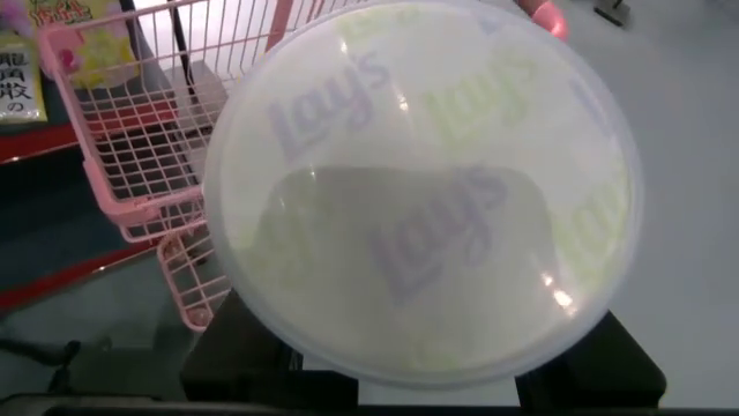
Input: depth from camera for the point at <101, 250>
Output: It's 91.5 cm away.
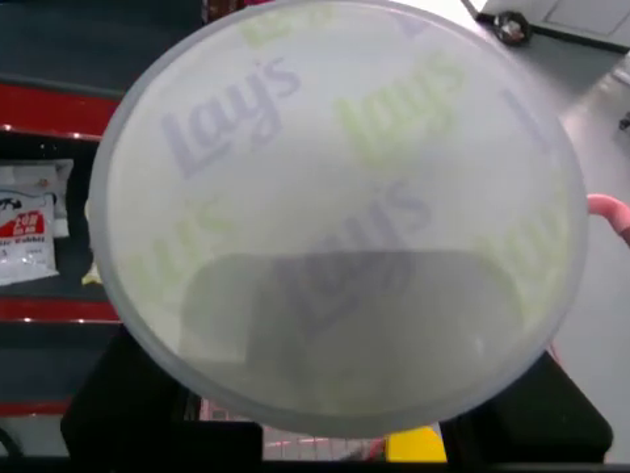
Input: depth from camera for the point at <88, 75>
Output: It's 38.4 cm away.
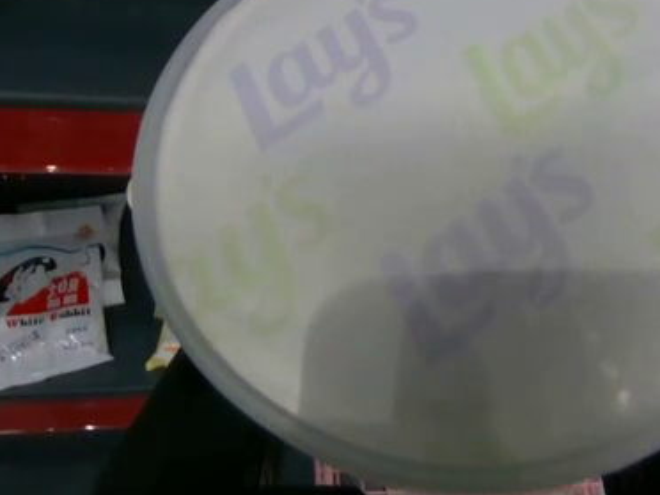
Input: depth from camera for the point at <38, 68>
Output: It's 38.0 cm away.
